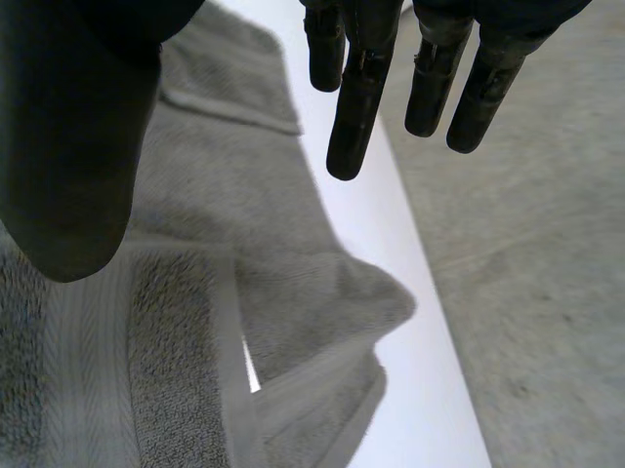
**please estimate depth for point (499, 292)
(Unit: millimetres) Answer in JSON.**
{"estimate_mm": 598}

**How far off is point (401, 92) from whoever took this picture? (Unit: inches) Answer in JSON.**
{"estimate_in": 32.0}

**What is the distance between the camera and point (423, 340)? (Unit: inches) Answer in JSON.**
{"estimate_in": 20.7}

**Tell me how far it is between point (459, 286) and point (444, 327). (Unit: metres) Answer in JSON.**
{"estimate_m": 0.074}

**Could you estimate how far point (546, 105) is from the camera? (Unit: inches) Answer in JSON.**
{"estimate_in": 24.4}

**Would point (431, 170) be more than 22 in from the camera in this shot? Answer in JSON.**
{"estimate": true}

